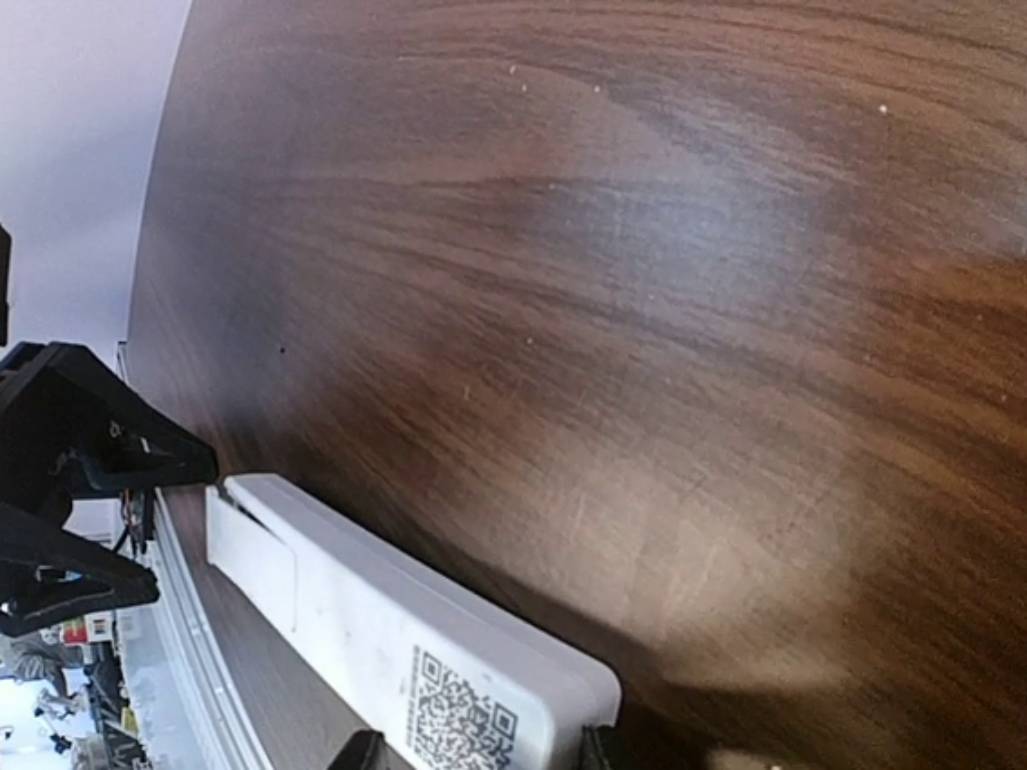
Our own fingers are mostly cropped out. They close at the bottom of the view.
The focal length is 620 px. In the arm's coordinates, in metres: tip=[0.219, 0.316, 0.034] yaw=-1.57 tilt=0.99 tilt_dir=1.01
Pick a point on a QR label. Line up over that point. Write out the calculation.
QR label: at (465, 732)
Spot straight below the gripper: (496, 753)
Gap right in the image ≈ -0.008 m
Gap up in the image ≈ 0.001 m
Image right, in the arm's axes = (cos(yaw), sin(yaw)) = (cos(-1.57), sin(-1.57)) = (0.001, -1.000)
Image up, in the arm's axes = (-sin(yaw), cos(yaw)) = (1.000, 0.001)
Move = gap right × image right + gap up × image up = -0.008 × (0.001, -1.000) + 0.001 × (1.000, 0.001) = (0.001, 0.008) m
Goal = tip + move = (0.219, 0.316) + (0.001, 0.008) = (0.220, 0.324) m
Length of the move = √(0.001² + 0.008²) = 0.008 m
Lined up before the move (within 0.02 m)? 0.008 < 0.02, so yes
